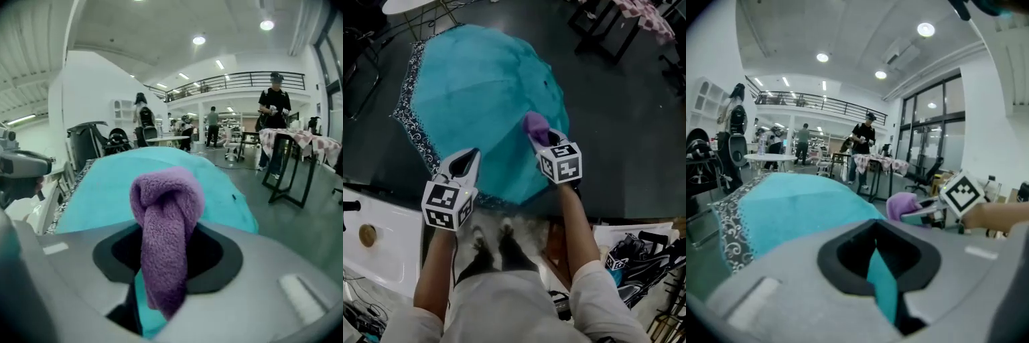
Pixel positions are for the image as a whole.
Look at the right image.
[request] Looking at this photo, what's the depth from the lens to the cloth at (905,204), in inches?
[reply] 9.0
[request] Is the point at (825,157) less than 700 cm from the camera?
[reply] Yes.
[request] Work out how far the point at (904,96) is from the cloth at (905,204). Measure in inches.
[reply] 251.4
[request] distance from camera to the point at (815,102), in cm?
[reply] 468.4
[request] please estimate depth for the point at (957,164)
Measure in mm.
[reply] 2310
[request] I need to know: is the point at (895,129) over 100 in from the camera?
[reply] Yes.
